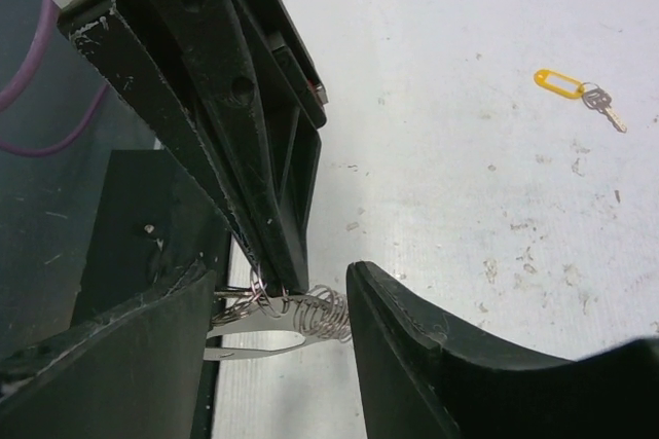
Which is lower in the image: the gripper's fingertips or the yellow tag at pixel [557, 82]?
The gripper's fingertips
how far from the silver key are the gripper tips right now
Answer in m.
Around 0.447 m
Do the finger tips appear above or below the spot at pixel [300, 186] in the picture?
Below
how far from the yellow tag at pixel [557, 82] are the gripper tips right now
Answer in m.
Around 0.439 m
